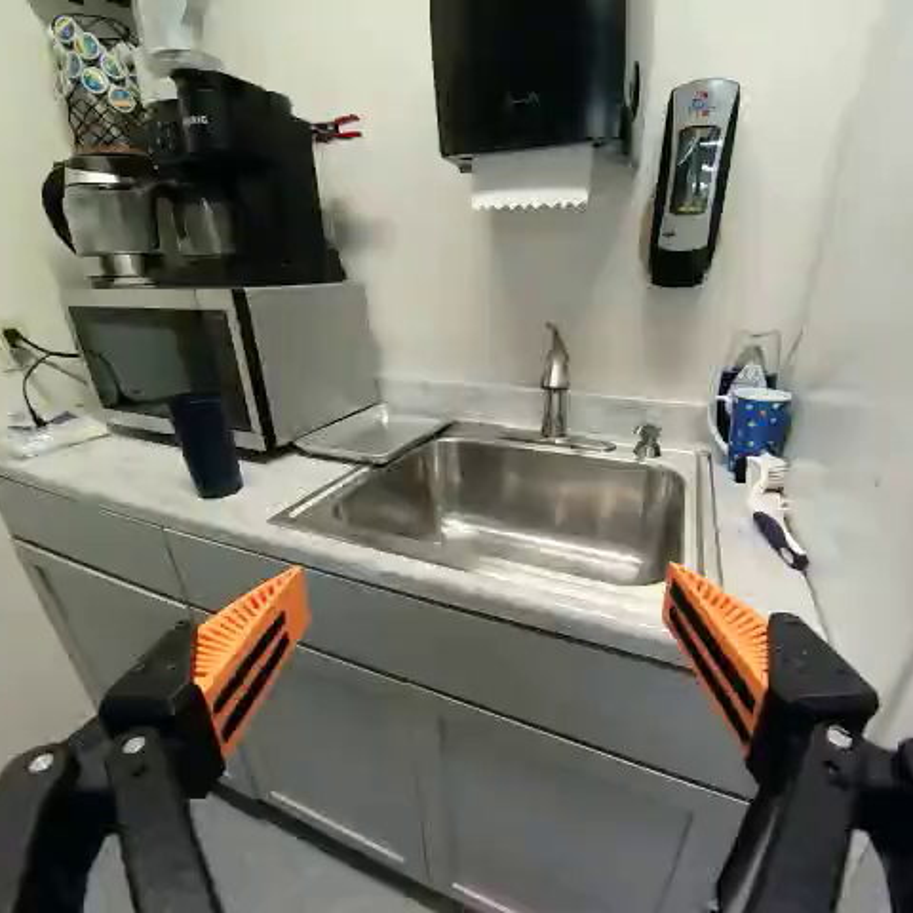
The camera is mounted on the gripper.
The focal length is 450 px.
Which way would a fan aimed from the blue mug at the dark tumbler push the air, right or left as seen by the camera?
left
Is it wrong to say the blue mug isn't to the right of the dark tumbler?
yes
